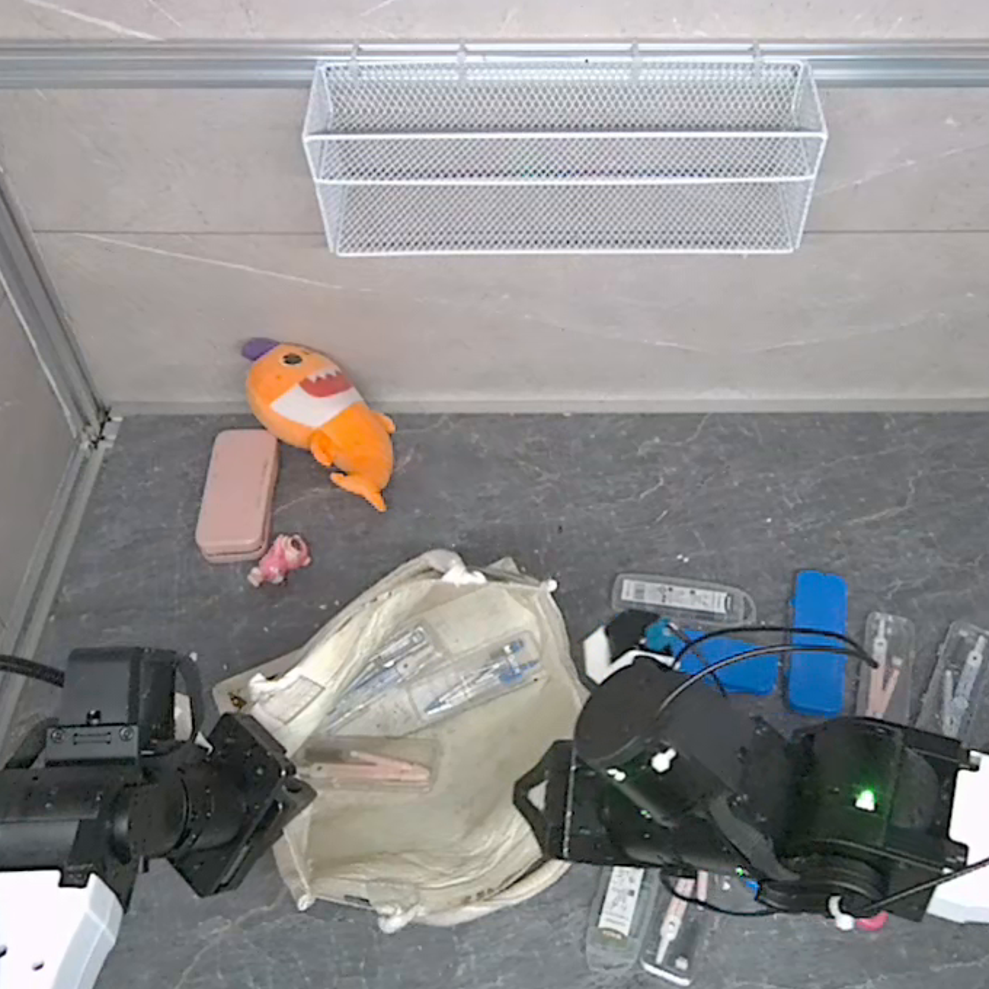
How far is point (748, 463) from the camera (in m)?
1.183
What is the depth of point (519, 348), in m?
1.207
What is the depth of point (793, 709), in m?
0.982
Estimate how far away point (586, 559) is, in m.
1.102
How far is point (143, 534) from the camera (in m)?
1.122
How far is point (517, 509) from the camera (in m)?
1.145
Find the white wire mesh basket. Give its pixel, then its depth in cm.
(551, 169), 90.1 cm
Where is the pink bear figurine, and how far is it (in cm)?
(285, 554), 107.2 cm
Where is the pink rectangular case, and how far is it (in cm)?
(237, 493), 112.6 cm
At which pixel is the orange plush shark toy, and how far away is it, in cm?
(303, 399), 112.9 cm
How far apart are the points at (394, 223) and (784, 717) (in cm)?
58.3
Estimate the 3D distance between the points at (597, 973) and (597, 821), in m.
0.307
